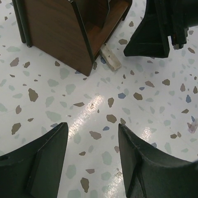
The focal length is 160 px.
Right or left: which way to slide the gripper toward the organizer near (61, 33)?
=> left
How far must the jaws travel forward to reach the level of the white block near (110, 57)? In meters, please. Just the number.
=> 0.197
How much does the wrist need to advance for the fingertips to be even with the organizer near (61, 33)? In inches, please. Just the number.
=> 5.8
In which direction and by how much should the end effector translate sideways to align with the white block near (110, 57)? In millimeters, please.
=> 28 right
